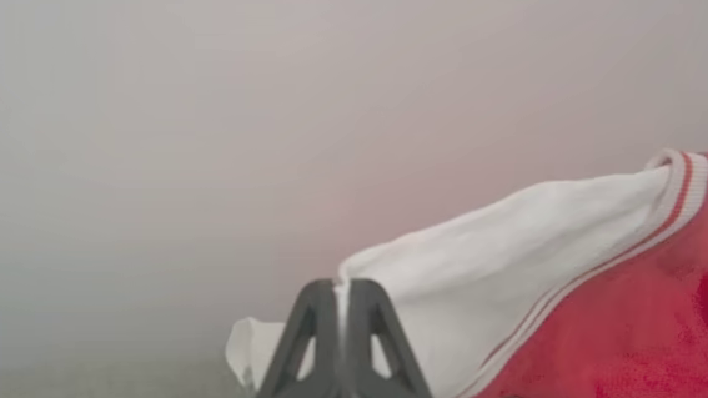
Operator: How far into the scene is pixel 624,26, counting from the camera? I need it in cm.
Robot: 32.7 centimeters
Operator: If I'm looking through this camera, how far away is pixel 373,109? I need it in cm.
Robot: 33.2 centimeters
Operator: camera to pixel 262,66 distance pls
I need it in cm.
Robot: 30.6 centimeters
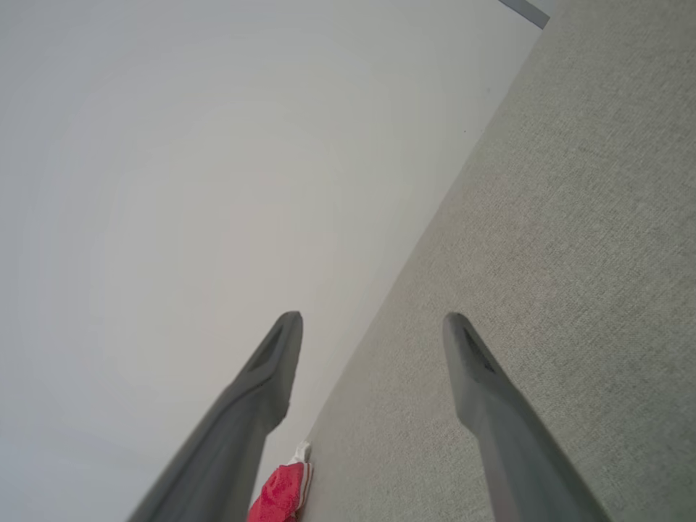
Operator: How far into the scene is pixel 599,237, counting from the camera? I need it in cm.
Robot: 17.1 centimeters
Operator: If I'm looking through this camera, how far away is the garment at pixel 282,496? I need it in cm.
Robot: 45.5 centimeters
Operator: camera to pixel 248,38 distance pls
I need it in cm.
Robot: 50.4 centimeters
